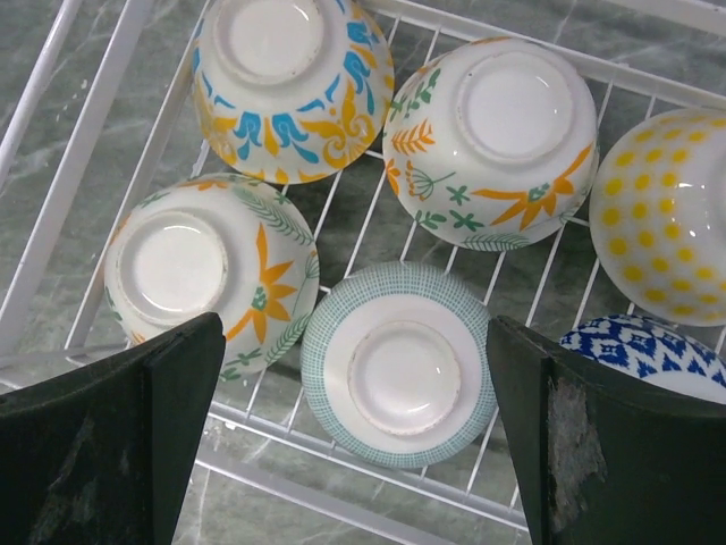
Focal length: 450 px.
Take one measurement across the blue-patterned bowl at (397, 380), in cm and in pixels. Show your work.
Real size ≈ 10.0 cm
Edge pixels: (390, 264), (404, 466)
Size in the image = √((404 − 390)² + (466 − 264)²) = 202 px
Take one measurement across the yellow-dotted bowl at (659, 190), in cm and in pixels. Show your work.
Real size ≈ 11.0 cm
Edge pixels: (657, 115), (657, 316)
Size in the image = 316 − 115 = 201 px
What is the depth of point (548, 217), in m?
0.233
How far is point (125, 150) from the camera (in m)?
0.315
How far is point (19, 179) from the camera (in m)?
0.317
